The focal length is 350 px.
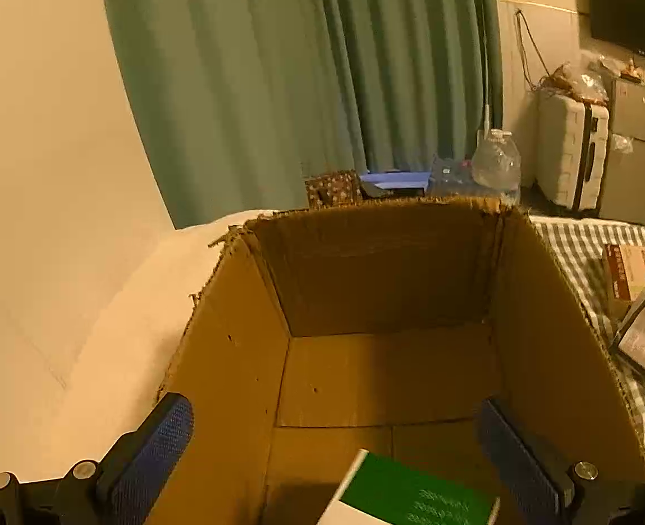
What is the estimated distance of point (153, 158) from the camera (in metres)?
0.593

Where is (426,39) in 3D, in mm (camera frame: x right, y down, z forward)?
(522, -1181, 1485)

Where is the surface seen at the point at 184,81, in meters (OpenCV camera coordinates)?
(-0.274, -0.368, 0.588)

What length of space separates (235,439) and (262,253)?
5.10 inches

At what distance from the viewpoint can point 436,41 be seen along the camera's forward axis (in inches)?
58.23

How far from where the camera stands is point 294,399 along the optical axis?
10.33 inches

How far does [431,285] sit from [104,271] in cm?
37.4

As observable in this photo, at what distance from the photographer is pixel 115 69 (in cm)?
35.4

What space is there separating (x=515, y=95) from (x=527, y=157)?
0.359 m

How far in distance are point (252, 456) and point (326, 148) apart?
5.226ft

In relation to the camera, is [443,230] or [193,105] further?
[193,105]

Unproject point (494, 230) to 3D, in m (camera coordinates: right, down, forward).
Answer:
(0.118, -0.024, 0.217)

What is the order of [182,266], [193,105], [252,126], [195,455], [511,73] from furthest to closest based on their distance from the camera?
[511,73] → [252,126] → [193,105] → [182,266] → [195,455]

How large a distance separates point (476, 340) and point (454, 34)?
5.887 ft

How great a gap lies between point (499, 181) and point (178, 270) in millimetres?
1334

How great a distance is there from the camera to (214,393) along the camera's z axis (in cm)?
18.2

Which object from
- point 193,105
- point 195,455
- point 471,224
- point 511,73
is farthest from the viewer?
point 511,73

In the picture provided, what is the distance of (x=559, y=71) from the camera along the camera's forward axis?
4.047 ft

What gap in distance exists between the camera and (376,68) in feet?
5.393

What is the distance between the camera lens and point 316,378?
27.5cm

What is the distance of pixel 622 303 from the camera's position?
0.267 meters

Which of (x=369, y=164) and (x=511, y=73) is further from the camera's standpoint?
(x=369, y=164)

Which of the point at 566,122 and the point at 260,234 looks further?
the point at 566,122
